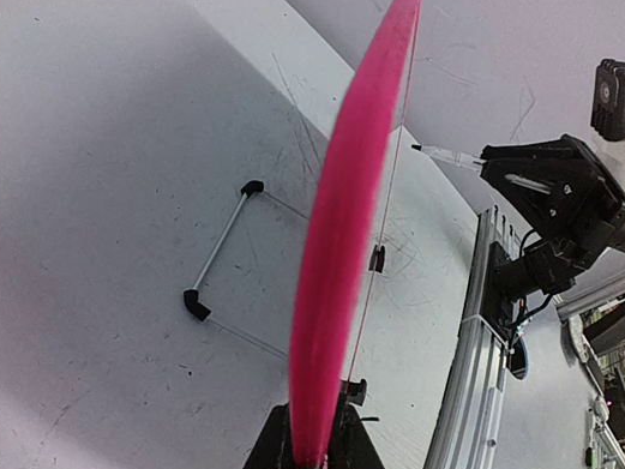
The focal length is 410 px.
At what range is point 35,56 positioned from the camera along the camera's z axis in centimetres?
29.1

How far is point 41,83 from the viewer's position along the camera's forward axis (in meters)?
0.287

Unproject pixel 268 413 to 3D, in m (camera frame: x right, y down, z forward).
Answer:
(-0.035, 0.140, 0.297)

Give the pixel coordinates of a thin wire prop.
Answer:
[218,248]

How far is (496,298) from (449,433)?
0.264 metres

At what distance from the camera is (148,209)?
0.313 meters

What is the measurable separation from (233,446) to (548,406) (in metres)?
0.589

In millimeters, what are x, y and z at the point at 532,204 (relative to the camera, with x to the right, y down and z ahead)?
(165, -21, 276)

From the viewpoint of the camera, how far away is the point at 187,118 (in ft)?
1.262

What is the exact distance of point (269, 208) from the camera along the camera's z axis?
40.1 cm

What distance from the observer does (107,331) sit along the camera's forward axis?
24.9 cm

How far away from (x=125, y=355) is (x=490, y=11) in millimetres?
695

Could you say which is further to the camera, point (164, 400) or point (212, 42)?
point (212, 42)

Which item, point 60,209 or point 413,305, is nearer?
point 60,209

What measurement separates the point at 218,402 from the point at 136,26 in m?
0.397

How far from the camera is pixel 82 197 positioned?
0.277 m

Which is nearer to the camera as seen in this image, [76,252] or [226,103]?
[76,252]

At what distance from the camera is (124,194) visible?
0.995 feet
